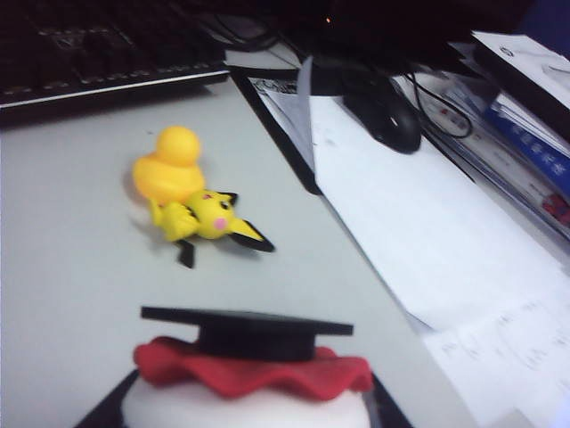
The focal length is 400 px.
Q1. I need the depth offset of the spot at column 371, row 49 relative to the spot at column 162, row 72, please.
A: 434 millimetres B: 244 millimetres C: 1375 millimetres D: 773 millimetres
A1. B

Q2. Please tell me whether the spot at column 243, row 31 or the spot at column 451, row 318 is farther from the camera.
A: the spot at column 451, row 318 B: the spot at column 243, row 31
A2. B

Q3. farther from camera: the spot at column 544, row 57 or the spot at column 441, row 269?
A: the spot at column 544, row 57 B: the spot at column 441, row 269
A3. A

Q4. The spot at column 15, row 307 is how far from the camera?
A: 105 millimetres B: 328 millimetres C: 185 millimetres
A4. C

